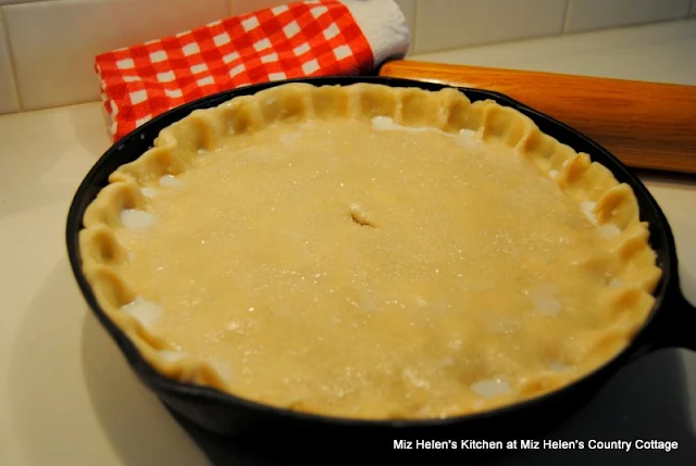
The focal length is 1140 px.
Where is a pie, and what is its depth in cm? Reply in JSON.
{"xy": [371, 252], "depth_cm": 50.6}
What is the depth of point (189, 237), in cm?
51.2
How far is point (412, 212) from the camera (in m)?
0.53
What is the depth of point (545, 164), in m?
0.57
